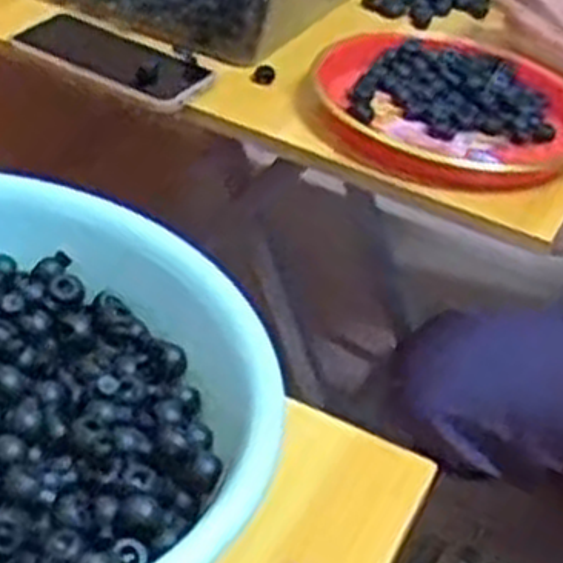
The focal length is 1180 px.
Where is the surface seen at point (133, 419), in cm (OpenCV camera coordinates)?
(-6.7, 6.2, 53.1)

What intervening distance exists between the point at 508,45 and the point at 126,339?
0.53m

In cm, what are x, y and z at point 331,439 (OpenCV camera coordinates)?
(2.6, 8.5, 65.7)

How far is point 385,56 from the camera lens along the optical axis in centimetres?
95.5

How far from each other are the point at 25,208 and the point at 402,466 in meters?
0.24

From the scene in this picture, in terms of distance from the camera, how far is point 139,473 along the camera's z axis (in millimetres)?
508

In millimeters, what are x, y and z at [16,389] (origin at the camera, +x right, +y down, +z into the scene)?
(-118, 48, 520)

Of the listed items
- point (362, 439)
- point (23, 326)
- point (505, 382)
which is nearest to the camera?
point (23, 326)

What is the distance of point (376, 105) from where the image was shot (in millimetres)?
919

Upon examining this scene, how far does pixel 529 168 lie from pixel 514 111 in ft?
0.24

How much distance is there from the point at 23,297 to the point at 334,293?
88.0 centimetres

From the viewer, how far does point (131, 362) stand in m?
0.57

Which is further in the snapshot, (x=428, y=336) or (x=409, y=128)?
(x=428, y=336)

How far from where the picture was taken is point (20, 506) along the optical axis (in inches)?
18.96

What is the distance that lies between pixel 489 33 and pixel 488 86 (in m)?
0.10

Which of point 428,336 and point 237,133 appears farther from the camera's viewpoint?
point 428,336

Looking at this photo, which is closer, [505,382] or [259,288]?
[505,382]

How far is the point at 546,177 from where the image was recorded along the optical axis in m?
0.86

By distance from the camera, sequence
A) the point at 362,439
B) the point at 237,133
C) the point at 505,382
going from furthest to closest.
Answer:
the point at 505,382 → the point at 237,133 → the point at 362,439

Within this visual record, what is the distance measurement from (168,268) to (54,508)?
150 millimetres

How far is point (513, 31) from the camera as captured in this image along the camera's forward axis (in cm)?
98.7

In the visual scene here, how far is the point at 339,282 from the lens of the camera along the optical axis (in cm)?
143.2

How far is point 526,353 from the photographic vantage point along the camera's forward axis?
3.205ft
